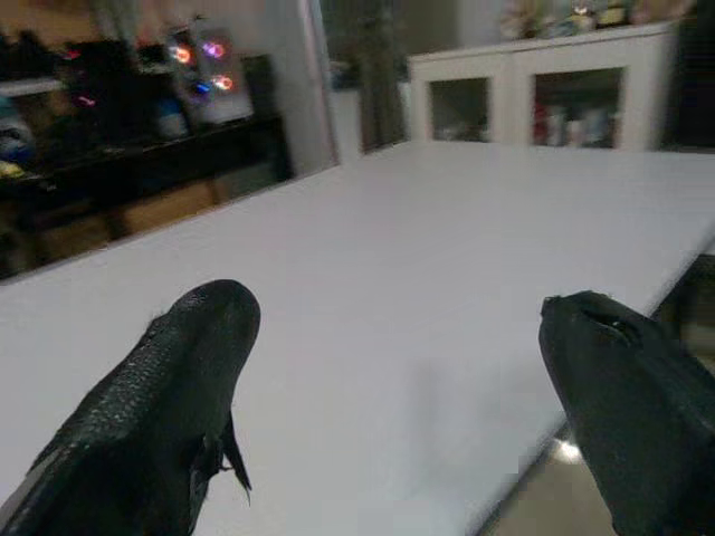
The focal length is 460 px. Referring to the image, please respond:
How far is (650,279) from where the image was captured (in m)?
0.408

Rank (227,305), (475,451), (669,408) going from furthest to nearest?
(475,451)
(227,305)
(669,408)

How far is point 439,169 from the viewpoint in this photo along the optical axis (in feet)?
2.828

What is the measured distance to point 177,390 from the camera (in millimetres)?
66

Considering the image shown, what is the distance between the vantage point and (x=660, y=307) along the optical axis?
1.261 ft

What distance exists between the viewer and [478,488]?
0.819 ft

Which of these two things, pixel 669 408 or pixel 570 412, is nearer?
pixel 669 408

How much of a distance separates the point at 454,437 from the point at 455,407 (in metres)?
0.026

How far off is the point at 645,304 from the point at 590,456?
355 mm

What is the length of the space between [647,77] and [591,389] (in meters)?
1.104

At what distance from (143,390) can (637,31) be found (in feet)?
3.845

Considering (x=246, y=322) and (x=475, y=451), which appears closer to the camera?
(x=246, y=322)

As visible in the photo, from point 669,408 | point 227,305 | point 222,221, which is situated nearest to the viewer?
point 669,408

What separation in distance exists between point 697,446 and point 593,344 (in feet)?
0.072

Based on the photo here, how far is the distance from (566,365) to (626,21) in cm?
134.6

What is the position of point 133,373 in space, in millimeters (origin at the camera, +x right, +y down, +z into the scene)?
(-33, 15, 65)

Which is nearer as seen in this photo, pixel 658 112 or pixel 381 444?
pixel 381 444

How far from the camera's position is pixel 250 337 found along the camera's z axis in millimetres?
99

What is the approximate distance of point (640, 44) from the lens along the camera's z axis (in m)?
0.930

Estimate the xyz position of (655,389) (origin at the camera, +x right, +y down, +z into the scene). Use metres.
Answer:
(0.044, 0.018, 0.067)

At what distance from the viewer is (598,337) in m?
0.082

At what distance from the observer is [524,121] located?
1180 mm

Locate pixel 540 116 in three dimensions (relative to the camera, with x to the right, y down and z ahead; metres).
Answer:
(0.463, -0.393, 1.163)
